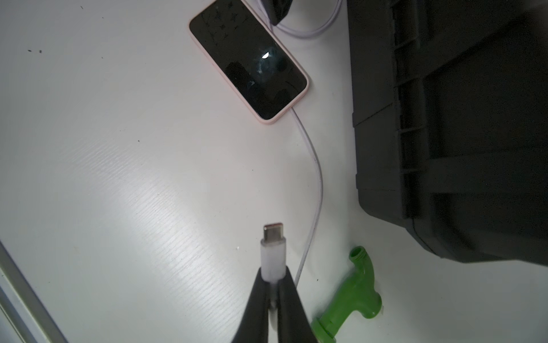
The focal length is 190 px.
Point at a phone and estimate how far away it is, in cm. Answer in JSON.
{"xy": [265, 75], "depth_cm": 23.1}
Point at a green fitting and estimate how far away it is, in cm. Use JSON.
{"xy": [356, 297], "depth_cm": 20.0}
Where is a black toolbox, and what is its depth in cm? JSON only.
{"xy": [449, 61], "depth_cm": 10.8}
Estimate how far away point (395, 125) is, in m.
0.136
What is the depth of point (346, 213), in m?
0.228
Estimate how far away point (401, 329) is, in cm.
22.0
